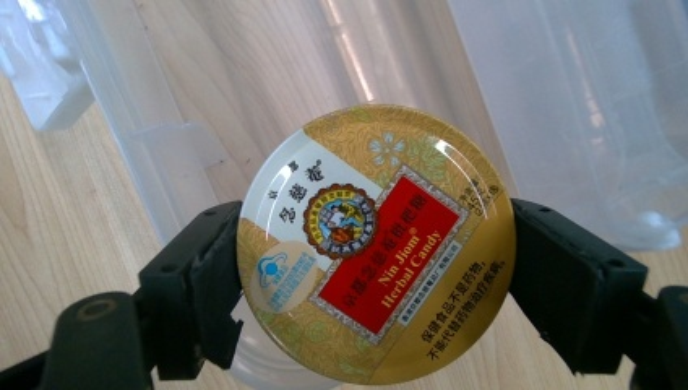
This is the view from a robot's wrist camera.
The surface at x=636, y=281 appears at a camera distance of 6.3 cm.
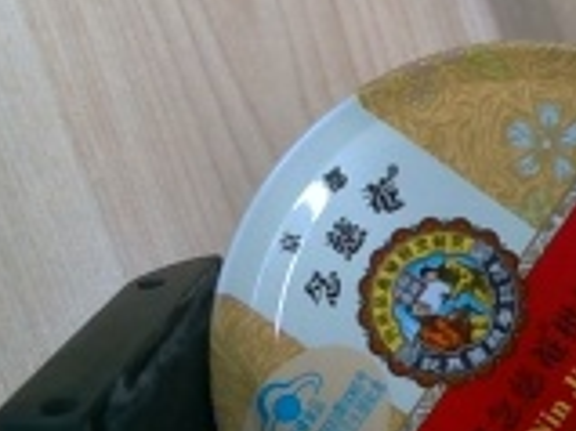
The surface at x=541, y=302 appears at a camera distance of 7.7 cm.
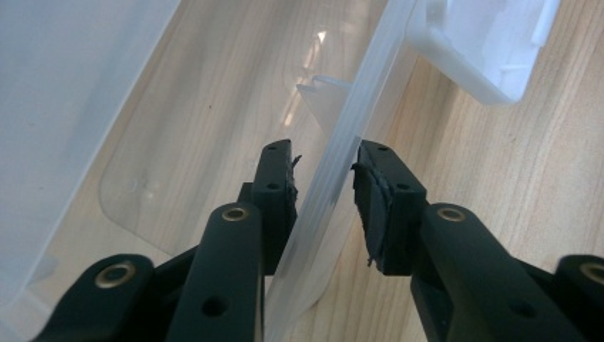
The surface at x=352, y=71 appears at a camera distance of 18.5 cm.
